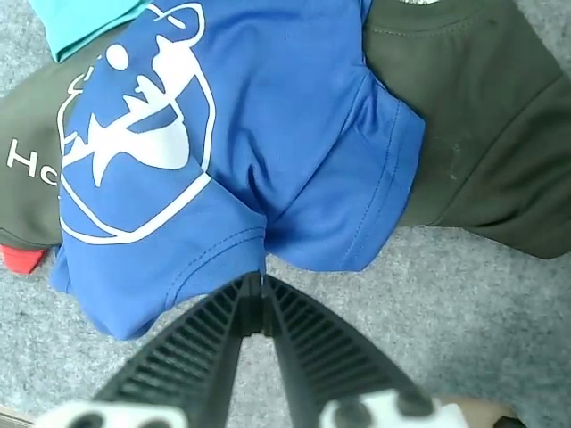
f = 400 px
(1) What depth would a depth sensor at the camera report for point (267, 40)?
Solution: 21.4 cm, roughly.
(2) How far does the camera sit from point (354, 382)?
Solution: Somewhere near 8.1 cm.
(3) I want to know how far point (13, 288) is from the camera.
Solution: Estimated at 31.0 cm.
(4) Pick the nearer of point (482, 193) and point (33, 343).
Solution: I'd say point (482, 193).
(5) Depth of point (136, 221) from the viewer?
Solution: Depth: 19.7 cm.
